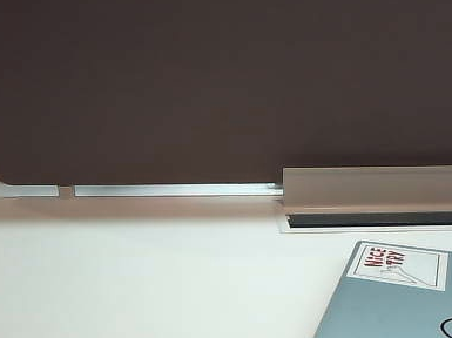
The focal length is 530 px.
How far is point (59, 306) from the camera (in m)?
0.51
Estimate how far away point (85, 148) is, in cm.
78.7
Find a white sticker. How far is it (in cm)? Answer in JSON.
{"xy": [379, 262], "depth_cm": 55.6}
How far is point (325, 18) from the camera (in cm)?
71.1
